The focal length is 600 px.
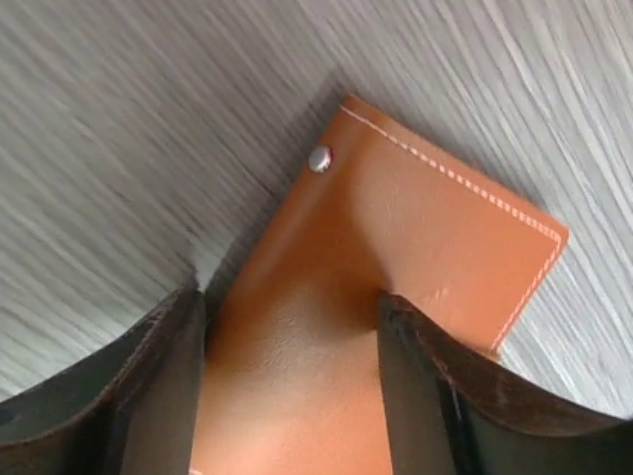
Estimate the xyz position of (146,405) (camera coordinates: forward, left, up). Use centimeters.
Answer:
(8.9, 2.5, -2.5)

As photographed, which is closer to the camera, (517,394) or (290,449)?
(517,394)

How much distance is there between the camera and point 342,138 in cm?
13.7

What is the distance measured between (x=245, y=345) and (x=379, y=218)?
44 millimetres

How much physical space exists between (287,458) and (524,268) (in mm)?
82

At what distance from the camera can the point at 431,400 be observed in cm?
8.8

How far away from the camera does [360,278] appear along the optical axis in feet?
0.487

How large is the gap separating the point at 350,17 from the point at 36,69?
0.220 ft

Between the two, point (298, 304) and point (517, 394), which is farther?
point (298, 304)

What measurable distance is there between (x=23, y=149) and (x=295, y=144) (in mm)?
59

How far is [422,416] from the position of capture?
0.312 feet

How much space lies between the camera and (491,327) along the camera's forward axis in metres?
0.167

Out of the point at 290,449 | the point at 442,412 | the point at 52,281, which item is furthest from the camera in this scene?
the point at 290,449

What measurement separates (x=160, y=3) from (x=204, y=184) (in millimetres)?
40

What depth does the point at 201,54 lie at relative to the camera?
126 millimetres

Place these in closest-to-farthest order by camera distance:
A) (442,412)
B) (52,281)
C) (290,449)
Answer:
(442,412) → (52,281) → (290,449)

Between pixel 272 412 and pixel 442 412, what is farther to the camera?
pixel 272 412

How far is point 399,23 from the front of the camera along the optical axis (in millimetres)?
137

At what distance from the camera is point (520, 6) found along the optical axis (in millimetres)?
145

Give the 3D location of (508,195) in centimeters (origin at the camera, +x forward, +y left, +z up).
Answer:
(15.4, -4.9, 1.1)

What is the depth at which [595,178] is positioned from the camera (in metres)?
0.177

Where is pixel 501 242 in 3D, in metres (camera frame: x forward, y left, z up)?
(0.158, -0.048, -0.001)

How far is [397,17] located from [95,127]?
0.234ft
